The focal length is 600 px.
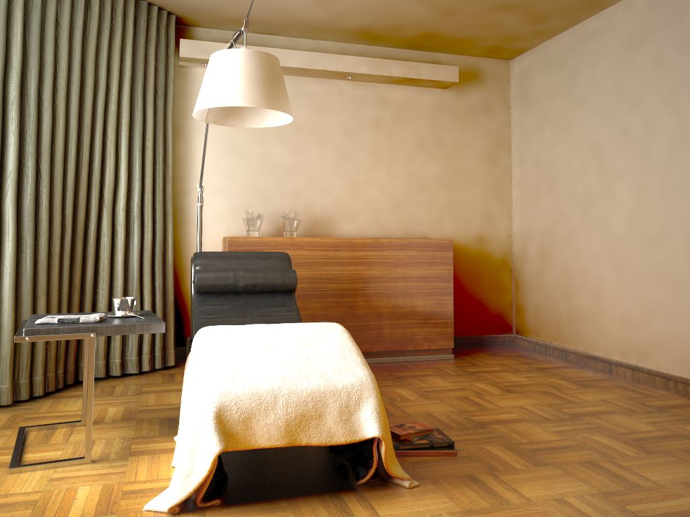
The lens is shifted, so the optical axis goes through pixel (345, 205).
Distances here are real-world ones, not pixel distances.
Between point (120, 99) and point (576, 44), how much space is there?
10.6 feet

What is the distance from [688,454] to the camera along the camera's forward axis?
2.41 metres

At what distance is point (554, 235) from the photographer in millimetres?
4578

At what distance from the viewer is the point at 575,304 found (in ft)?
14.2

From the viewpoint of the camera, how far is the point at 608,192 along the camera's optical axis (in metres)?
4.03

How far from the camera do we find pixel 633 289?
3.79m

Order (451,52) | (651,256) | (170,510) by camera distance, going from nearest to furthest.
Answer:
(170,510) < (651,256) < (451,52)

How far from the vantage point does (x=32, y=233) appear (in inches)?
126

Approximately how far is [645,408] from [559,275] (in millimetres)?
1493

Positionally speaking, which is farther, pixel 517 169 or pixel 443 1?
pixel 517 169

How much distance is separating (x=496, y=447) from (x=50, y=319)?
1.89 metres

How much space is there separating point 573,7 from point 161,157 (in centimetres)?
300

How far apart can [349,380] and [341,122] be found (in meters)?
2.97

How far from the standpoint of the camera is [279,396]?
1.97m

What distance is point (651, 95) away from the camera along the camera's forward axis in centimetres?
369

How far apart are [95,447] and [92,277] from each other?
1.39 metres

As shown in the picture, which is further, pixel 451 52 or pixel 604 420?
pixel 451 52

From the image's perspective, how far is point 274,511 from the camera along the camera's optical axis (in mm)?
1872

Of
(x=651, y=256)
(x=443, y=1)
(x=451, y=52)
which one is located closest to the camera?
(x=651, y=256)

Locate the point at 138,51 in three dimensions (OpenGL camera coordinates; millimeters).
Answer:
(-1369, 1018, -3944)

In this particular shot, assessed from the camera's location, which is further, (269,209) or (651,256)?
(269,209)

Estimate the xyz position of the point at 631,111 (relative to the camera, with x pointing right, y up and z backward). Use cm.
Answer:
(185, 60, -384)

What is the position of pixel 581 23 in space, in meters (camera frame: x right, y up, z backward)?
(1.72, 1.32, -4.33)
